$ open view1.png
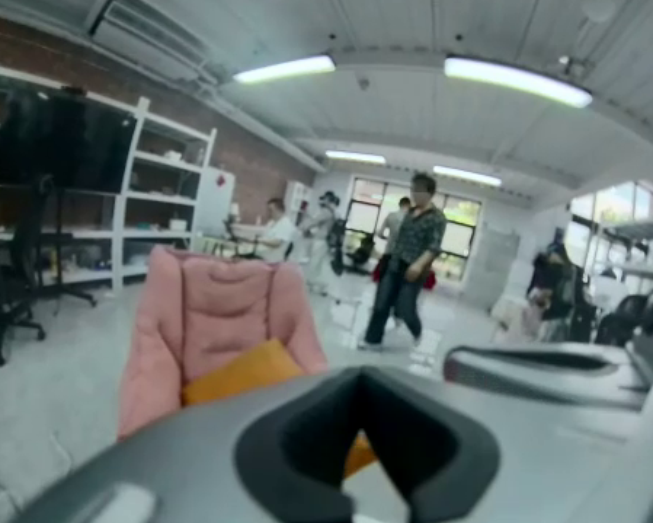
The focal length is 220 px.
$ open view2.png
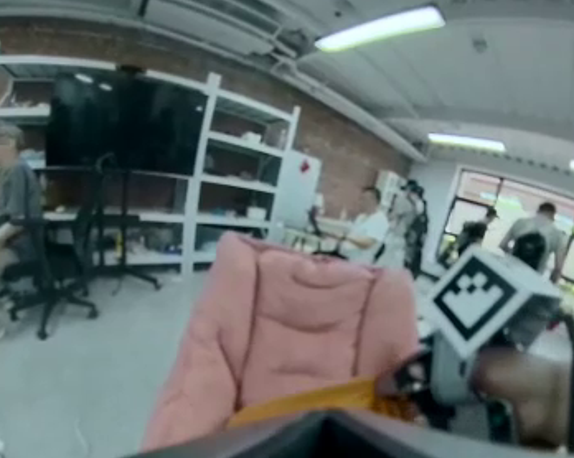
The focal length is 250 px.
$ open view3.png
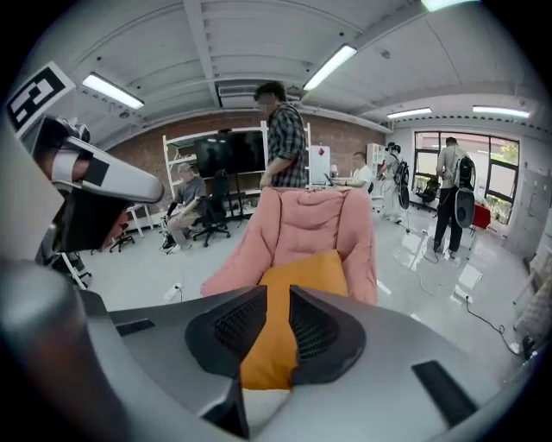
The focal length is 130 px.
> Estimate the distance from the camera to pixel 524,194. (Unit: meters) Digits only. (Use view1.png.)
3.70
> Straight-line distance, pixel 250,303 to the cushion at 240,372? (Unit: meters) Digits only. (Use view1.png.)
0.33
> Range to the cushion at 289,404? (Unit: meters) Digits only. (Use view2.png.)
0.49
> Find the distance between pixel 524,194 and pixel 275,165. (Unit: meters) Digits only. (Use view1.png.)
5.72
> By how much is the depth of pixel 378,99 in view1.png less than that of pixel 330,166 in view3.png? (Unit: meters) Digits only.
0.64
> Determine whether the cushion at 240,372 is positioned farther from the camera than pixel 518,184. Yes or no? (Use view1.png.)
No
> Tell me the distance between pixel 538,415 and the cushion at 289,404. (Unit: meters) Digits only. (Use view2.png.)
0.53
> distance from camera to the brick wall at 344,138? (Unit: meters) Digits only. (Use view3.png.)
3.28
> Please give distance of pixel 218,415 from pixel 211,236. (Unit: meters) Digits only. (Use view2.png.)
2.47
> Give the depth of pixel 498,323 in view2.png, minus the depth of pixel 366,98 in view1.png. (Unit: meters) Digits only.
-2.40
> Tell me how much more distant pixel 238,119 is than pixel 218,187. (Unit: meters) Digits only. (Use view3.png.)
0.69
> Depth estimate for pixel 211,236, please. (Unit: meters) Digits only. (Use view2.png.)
2.79
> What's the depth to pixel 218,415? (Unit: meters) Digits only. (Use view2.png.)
0.43
